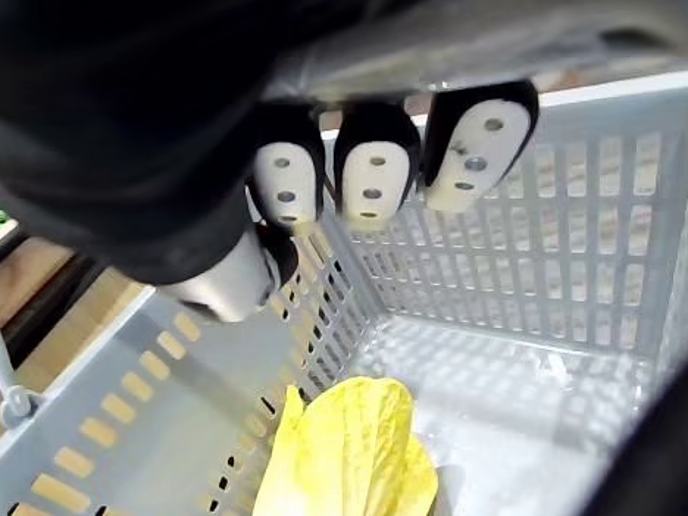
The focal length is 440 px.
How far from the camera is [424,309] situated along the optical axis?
15.04 inches

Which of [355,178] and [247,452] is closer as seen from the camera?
[355,178]

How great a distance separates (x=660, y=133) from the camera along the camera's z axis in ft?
0.688

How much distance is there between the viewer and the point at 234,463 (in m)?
0.267

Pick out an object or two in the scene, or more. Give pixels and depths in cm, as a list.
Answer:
- basket wall [96, 488]: 19.8 cm

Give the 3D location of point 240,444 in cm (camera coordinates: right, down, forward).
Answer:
(-6.3, 11.4, 27.0)

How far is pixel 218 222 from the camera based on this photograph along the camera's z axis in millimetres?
74

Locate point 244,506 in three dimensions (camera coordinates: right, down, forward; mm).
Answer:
(-61, 152, 272)

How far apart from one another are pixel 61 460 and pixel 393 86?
20.8cm

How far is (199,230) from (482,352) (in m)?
0.317

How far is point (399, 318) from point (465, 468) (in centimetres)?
13.1

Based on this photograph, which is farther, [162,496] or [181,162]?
[162,496]

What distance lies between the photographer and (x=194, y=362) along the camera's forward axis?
241 millimetres

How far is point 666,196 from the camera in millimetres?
228

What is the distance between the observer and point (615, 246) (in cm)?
26.2

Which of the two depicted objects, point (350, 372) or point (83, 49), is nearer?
point (83, 49)

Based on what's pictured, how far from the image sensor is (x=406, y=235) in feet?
1.085

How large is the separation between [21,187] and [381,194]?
7.1cm
